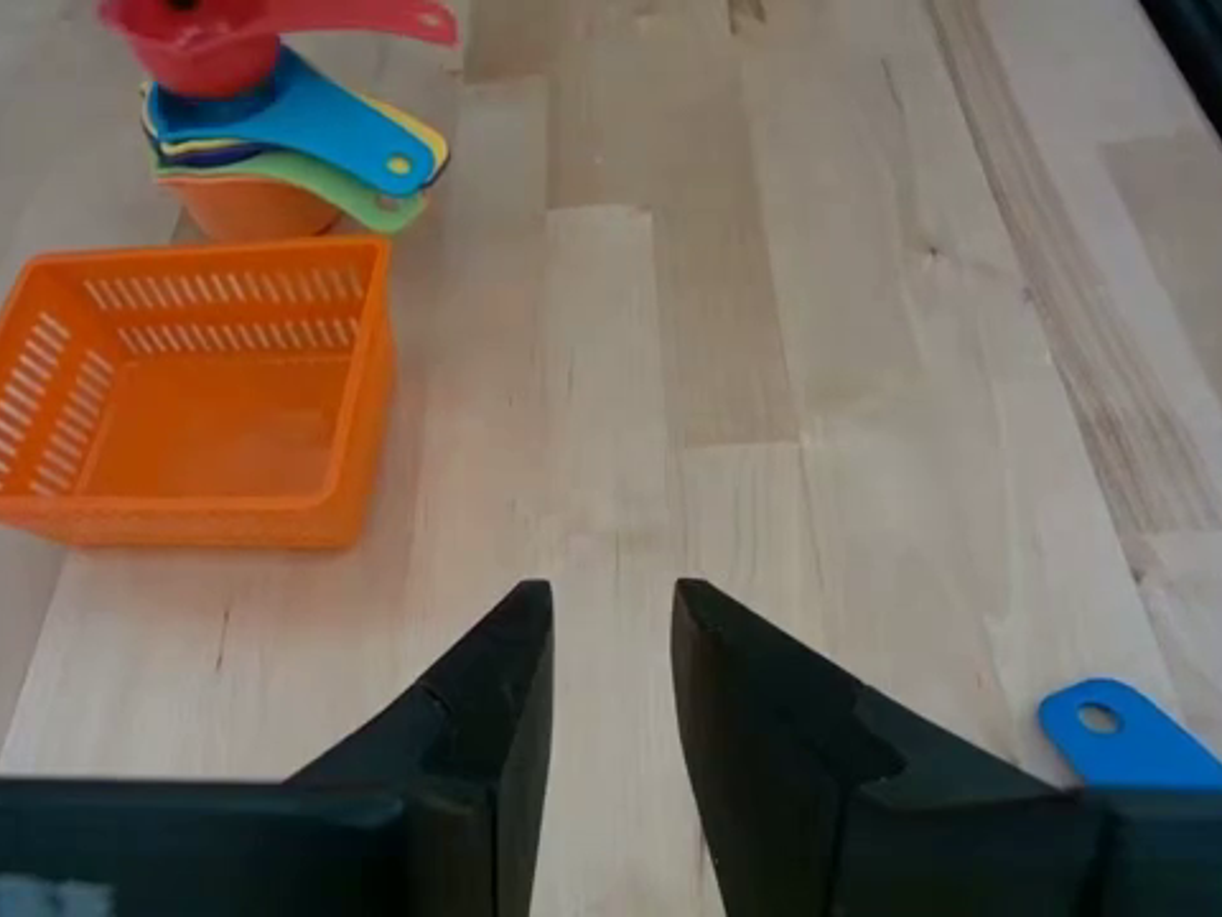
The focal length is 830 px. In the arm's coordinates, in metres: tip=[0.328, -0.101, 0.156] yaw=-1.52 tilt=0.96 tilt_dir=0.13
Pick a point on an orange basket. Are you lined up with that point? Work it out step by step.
Orange basket: pixel (171, 416)
Going straight down, the gripper lands at: (630, 845)
Offset right in the image ≈ -0.181 m
Offset up in the image ≈ 0.170 m
Image right, in the arm's axes = (cos(yaw), sin(yaw)) = (cos(-1.52), sin(-1.52)) = (0.051, -0.999)
Image up, in the arm's axes = (-sin(yaw), cos(yaw)) = (0.999, 0.051)
Move = offset right × image right + offset up × image up = -0.181 × (0.051, -0.999) + 0.170 × (0.999, 0.051) = (0.161, 0.189) m
Target = tip + move = (0.328, -0.101) + (0.161, 0.189) = (0.489, 0.088) m
Distance to move = √(0.161² + 0.189²) = 0.248 m
Lined up (within 0.02 m)? 0.248 ≥ 0.02, so no
